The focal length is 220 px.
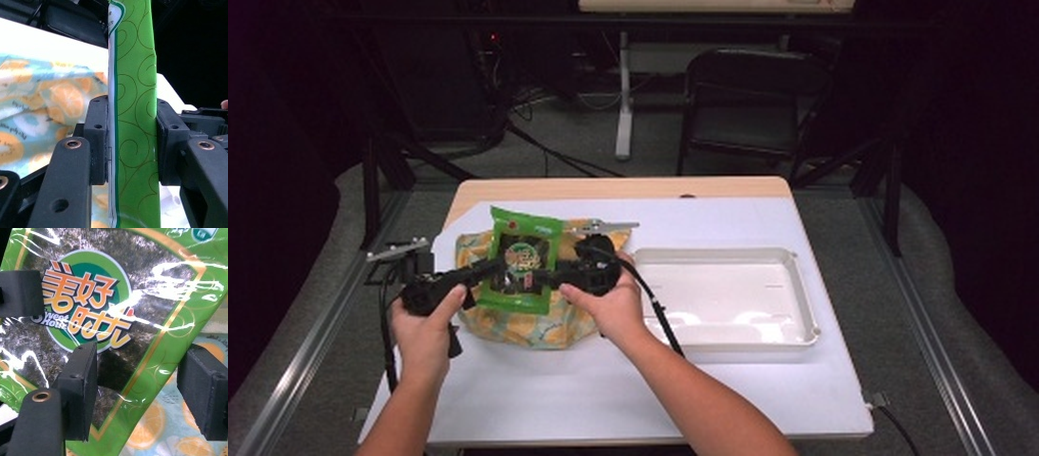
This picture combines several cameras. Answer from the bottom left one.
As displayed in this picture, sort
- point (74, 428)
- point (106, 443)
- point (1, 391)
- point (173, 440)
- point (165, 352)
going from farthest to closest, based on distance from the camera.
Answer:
point (173, 440) > point (1, 391) > point (106, 443) > point (165, 352) > point (74, 428)

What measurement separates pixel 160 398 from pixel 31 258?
16.5cm

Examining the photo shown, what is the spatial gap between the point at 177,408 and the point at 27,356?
0.463 feet

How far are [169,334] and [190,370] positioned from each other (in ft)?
0.065

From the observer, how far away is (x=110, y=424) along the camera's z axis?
0.128m

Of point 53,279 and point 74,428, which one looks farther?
point 53,279

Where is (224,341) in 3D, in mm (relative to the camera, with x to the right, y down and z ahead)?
(122, 0, 242)

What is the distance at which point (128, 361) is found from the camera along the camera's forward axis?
0.124 metres

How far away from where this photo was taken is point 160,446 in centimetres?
19.8

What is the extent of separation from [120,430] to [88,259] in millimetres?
100

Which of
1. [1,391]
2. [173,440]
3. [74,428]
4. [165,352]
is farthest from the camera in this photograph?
[173,440]

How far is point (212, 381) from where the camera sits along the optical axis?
0.236 ft

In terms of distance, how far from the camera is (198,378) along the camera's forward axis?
81mm

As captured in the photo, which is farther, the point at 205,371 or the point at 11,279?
the point at 11,279

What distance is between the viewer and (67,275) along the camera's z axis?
131 millimetres

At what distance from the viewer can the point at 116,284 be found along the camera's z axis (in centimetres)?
12.4

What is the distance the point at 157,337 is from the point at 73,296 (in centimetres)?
5.6

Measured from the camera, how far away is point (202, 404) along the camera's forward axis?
7.8 cm

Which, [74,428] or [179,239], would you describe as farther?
[179,239]

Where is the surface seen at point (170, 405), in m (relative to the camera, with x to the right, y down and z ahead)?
(0.054, 0.061, 0.210)

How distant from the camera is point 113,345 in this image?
0.413 ft

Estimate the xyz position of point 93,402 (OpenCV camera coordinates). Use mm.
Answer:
(-8, 25, 90)
